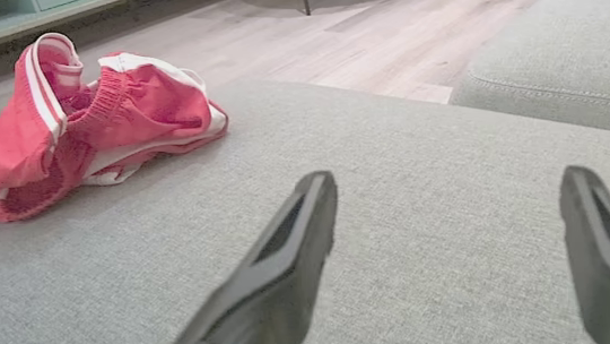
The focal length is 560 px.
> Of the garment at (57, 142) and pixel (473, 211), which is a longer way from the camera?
The garment at (57, 142).
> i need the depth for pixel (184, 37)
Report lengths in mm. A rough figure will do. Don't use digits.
Two thousand two hundred thirty-one millimetres.
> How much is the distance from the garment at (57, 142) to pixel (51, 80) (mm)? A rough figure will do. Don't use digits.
Sixty-nine millimetres.
